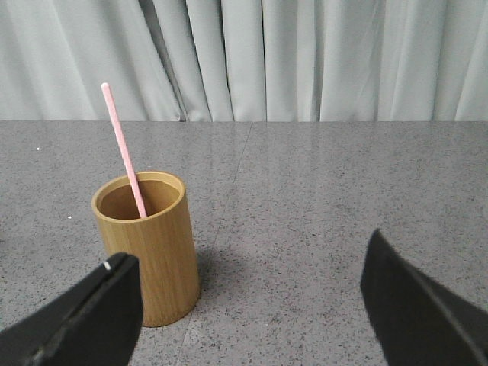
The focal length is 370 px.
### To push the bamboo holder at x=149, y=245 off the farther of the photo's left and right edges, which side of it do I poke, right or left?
left

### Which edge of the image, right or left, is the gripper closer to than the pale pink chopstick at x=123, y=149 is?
right

